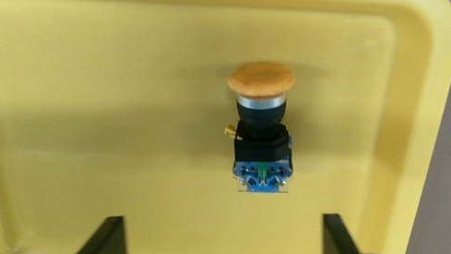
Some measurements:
if the hand moves 100 mm straight ahead, does it still fall short of the yellow-capped button @ 260,124
Answer in JSON.
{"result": false}
left/right + up/down from the gripper axis to the yellow tray @ 89,111
Answer in mm. A rough figure will do. Answer in JSON. Use signs: + is right and up.
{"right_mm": -97, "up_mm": 37}
remaining TCP advance to the yellow tray @ 89,111, in mm? A rough figure will do. Answer in JSON.
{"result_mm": 87}
left shift needed to align gripper with the yellow-capped button @ 260,124? Answer in JSON.
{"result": false}
To center the gripper's aim on the yellow-capped button @ 260,124, which vertical direction in the camera picture? Answer in JSON.
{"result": "up"}
